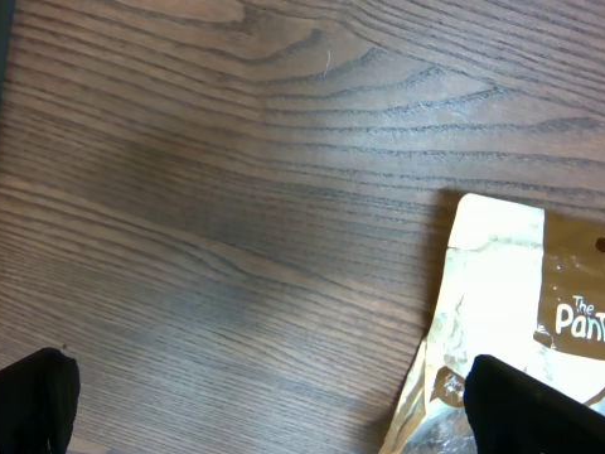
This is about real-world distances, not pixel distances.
How far is point (246,112) from point (121,406)? Don't use digits.
Twenty centimetres.
What's the z-distance of point (115,336) from the camera? Don't use digits.
Twenty-four centimetres.
Is point (140,19) set back farther from the camera than point (121,406)? Yes or no?
No.
Estimate the camera's range to point (572,338). Don't use digits.
Twenty-one centimetres.
What's the camera depth reading for point (246,112)? Don't use digits.
Twenty-two centimetres.
